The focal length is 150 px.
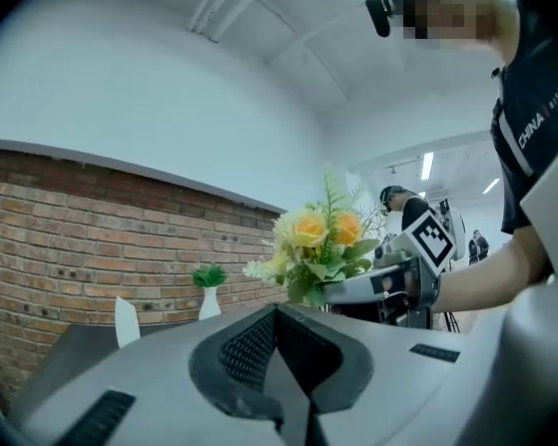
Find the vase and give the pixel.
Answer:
[127,321]

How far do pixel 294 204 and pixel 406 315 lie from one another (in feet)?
3.440

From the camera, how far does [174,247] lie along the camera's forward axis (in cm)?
63.2

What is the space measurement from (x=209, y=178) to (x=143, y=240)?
16.74 inches

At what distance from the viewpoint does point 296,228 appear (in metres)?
0.135

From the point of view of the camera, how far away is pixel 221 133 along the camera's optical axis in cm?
76.7

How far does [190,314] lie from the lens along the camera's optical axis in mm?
611

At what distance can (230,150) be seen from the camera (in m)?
0.797

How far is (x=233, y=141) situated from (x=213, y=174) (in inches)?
10.85

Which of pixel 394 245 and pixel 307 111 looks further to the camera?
pixel 307 111

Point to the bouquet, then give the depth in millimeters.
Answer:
[323, 248], 139 millimeters

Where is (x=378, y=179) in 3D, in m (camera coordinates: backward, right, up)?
(-3.343, 2.498, 1.134)

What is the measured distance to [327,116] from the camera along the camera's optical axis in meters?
1.958

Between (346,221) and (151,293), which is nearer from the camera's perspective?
(346,221)

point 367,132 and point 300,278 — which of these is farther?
point 367,132

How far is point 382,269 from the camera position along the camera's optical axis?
142mm

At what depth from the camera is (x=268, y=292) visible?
3.260 feet

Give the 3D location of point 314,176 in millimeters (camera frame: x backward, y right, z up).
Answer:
(-1477, 362, 477)

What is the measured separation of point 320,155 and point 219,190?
4.601ft
